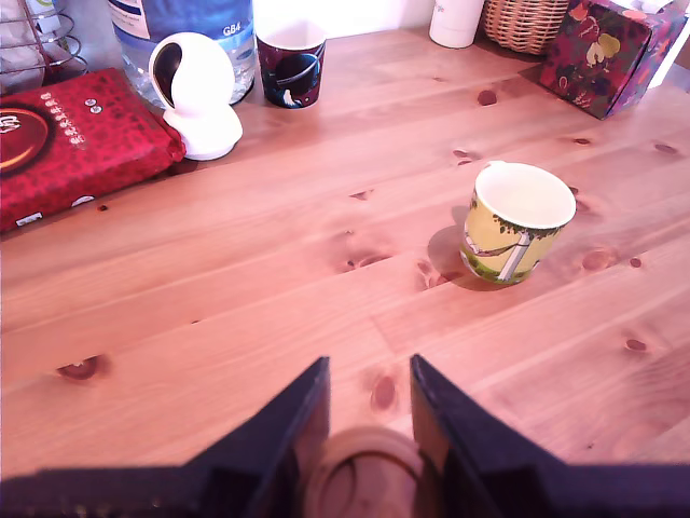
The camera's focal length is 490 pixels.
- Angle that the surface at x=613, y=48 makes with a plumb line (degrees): 2
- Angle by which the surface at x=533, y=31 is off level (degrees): 83
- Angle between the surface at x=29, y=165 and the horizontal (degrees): 4
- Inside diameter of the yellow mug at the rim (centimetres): 7.8
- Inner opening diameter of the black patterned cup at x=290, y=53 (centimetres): 7.8
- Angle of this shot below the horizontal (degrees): 49
